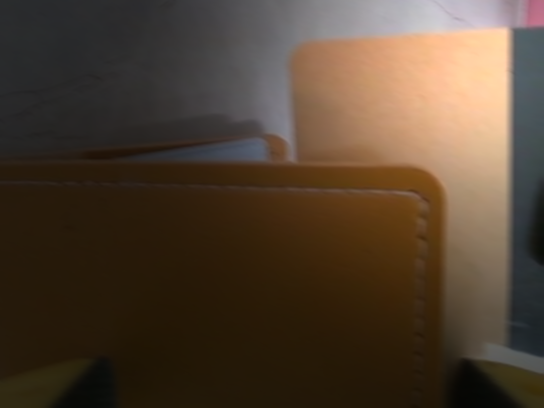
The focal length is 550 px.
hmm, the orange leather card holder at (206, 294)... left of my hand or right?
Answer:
Left
